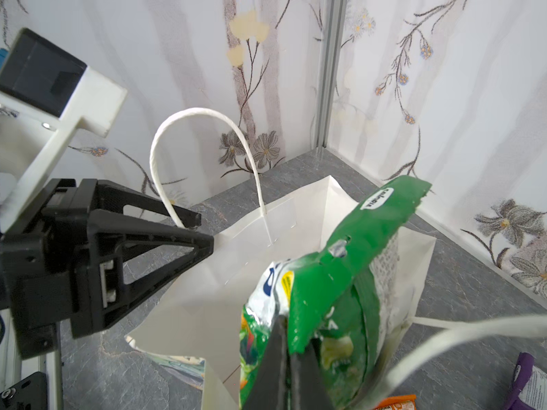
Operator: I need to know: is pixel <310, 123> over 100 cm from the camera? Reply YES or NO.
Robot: NO
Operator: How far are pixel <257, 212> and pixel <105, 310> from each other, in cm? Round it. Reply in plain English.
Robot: The segment joining pixel <257, 212> and pixel <105, 310> has a length of 13 cm.
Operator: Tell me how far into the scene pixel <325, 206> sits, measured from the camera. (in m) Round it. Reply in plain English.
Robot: Looking through the camera, pixel <325, 206> is about 0.25 m away.
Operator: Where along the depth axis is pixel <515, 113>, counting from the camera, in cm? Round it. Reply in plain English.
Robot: In this image, the depth of pixel <515, 113> is roughly 36 cm.
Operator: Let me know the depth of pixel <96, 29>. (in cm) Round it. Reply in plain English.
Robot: From the viewpoint of this photo, pixel <96, 29> is 36 cm away.
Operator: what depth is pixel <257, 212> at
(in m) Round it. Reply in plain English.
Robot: The depth of pixel <257, 212> is 0.22 m.
